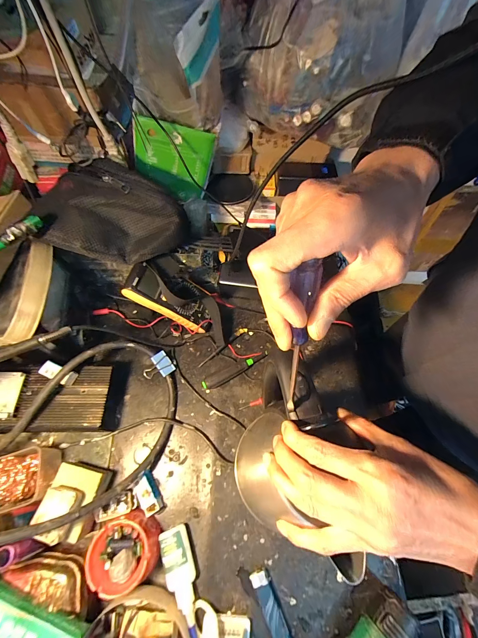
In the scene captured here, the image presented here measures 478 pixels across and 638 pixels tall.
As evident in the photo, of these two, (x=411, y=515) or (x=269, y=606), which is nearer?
(x=411, y=515)

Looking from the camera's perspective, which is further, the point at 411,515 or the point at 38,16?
the point at 38,16

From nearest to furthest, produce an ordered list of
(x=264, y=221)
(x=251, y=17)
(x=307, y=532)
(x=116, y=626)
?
(x=307, y=532)
(x=116, y=626)
(x=251, y=17)
(x=264, y=221)

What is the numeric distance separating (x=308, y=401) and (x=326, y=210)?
0.633 feet

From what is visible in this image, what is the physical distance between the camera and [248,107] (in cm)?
47.5

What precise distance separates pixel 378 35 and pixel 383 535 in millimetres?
538

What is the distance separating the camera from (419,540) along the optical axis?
178 mm

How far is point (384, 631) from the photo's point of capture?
0.310m

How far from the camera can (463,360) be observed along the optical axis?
11.33 inches

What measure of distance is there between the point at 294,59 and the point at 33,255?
0.448m

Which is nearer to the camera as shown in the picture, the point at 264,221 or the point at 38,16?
the point at 38,16

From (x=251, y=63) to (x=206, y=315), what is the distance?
0.415 meters

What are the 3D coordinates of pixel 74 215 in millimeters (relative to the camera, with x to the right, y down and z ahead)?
(-228, -144, 367)

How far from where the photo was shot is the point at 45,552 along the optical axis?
0.349 meters

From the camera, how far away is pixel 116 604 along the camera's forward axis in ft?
1.075

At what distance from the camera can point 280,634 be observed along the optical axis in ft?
1.076

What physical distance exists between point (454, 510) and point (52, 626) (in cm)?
41.6

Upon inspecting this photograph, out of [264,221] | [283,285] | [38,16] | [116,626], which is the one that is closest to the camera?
[283,285]

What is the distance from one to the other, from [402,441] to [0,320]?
1.559 feet

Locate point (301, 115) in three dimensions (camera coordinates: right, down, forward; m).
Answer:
(0.098, -0.316, 0.411)

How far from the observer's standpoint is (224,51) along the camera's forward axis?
40.3cm

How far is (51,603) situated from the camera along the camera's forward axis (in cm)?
31.2

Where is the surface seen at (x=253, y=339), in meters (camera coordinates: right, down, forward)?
(0.029, 0.041, 0.526)
